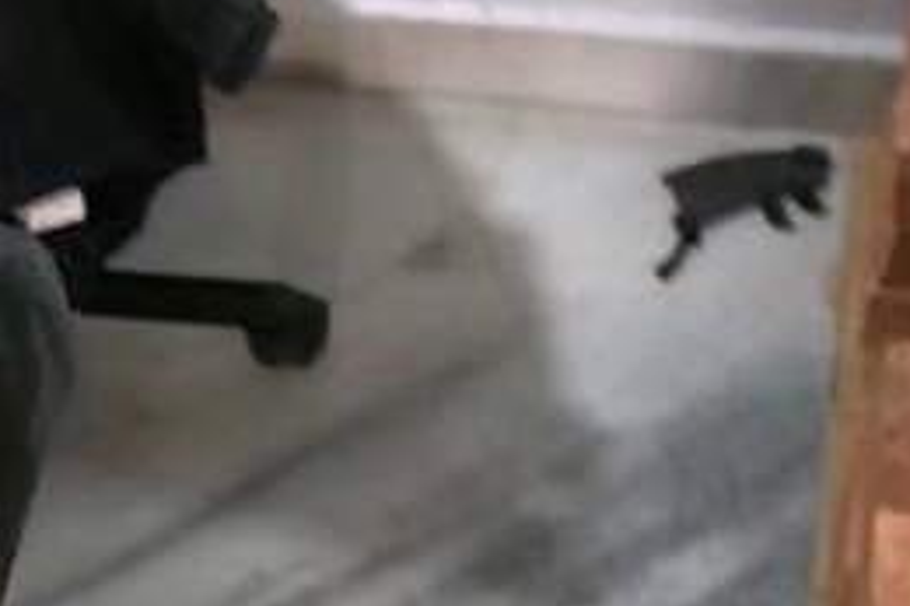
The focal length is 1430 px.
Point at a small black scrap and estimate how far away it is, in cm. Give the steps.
Pixel: (761, 183)
Opposite edges: (674, 223), (830, 160)
Apparent size = sqrt((830 - 674)**2 + (223 - 160)**2) = 168 px
Actual size ~ 12.5 cm
Distance = focal length * actual size / apparent size = 1430 * 12.5 / 168 = 106.4 cm
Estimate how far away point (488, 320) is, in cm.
97.1
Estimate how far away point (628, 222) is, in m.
1.009
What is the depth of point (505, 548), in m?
0.870
